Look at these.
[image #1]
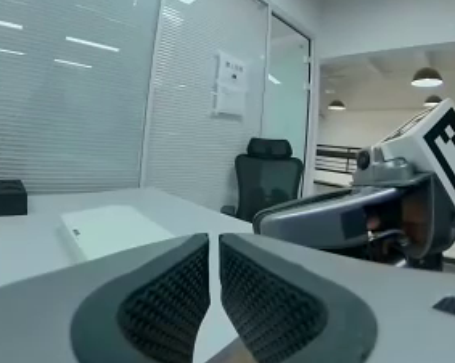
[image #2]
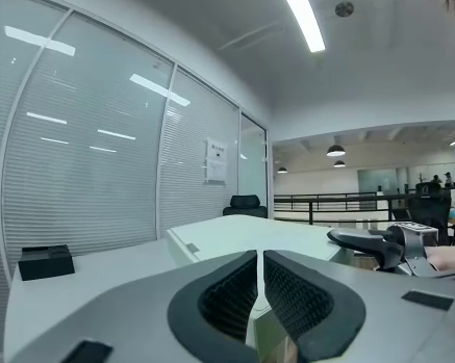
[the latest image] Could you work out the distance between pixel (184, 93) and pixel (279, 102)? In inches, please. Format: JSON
{"value_in": 81.4}
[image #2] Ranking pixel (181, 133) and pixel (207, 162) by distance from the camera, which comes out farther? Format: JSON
{"value": "pixel (207, 162)"}
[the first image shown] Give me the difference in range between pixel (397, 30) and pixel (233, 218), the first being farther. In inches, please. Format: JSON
{"value_in": 34.3}
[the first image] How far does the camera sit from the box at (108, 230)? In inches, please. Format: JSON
{"value_in": 24.3}
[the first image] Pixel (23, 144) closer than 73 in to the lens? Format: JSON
{"value": true}
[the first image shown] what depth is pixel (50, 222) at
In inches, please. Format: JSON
{"value_in": 27.6}
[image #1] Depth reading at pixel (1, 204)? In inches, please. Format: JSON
{"value_in": 24.7}
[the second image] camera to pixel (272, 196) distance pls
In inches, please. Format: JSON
{"value_in": 107.8}
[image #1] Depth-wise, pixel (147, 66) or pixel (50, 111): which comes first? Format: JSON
{"value": "pixel (50, 111)"}
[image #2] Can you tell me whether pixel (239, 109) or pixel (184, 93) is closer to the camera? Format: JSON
{"value": "pixel (184, 93)"}
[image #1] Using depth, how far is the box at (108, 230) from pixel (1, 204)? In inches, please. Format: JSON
{"value_in": 16.4}
